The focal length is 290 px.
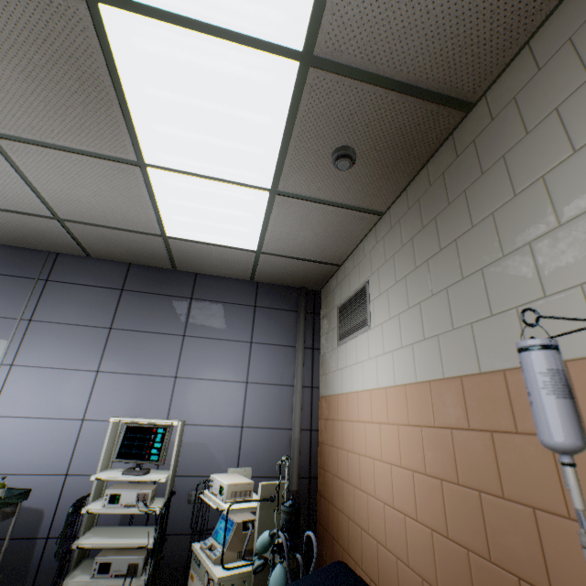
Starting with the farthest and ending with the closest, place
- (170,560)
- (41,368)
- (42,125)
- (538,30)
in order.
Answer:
(41,368)
(170,560)
(42,125)
(538,30)

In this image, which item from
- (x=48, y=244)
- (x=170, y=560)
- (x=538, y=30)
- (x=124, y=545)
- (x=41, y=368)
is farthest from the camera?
(x=48, y=244)

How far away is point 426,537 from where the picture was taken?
159 centimetres

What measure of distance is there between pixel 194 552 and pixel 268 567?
0.63 m

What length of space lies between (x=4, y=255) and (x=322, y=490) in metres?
4.49

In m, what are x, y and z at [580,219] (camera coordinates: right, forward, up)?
(1.05, 1.07, 0.27)

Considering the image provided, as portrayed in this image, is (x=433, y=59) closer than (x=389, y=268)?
Yes

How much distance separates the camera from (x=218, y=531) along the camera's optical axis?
215 cm

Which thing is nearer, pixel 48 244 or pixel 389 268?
pixel 389 268

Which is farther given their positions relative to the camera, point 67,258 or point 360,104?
point 67,258

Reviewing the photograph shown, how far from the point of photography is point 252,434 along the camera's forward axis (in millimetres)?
3328

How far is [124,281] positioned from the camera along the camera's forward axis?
3625mm

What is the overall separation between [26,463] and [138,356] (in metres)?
1.32

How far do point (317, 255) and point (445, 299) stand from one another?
5.83ft

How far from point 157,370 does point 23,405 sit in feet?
4.15

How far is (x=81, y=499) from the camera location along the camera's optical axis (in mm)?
2262

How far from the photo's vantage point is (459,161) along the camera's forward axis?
175 cm

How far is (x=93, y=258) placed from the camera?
364 centimetres

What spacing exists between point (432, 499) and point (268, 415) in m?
2.15

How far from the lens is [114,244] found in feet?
10.9

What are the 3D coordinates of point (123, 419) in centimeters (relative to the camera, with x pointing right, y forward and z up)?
(-145, 250, -108)

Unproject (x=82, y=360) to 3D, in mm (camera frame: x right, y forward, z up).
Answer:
(-2307, 3217, -739)

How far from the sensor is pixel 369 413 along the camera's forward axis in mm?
2373
